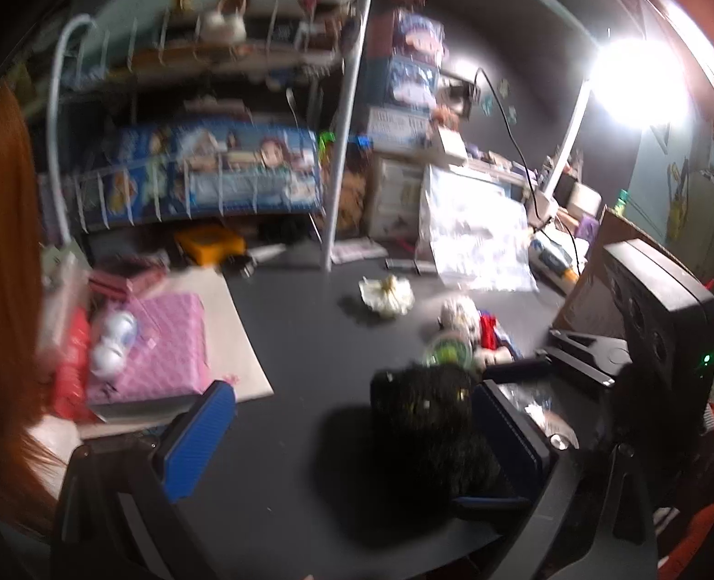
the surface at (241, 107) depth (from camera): 266mm
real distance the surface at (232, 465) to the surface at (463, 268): 351mm
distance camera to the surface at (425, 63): 316mm
